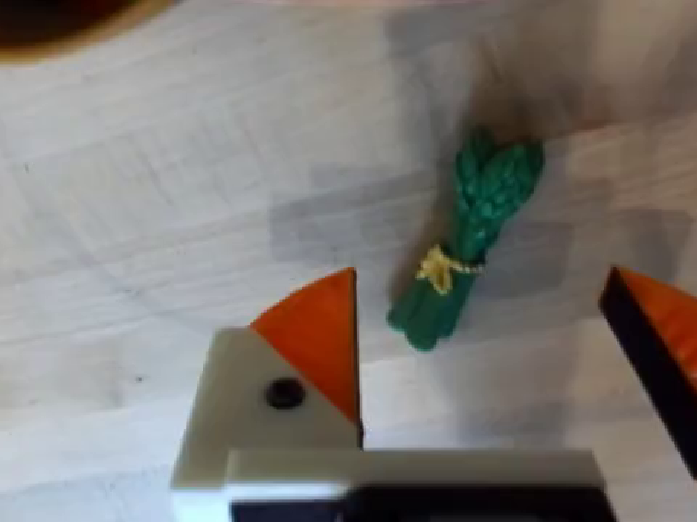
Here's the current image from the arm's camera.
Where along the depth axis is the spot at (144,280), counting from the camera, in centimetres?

25.8

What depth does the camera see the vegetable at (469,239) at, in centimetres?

21.2

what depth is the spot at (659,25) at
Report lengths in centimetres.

19.1

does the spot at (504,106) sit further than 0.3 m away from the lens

nope

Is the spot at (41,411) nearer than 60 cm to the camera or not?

yep

